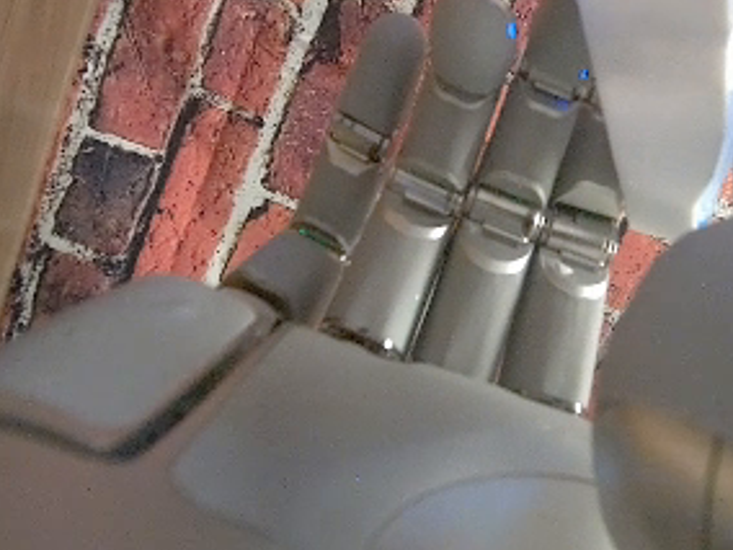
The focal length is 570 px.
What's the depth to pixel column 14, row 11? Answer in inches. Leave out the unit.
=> 15.0
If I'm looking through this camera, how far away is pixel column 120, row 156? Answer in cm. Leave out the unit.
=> 52.8
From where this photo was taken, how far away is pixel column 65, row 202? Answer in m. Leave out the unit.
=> 0.531
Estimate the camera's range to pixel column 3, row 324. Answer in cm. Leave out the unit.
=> 56.9
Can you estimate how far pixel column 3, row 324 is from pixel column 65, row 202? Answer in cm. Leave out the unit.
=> 11.5
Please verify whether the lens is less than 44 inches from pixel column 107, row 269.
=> Yes.
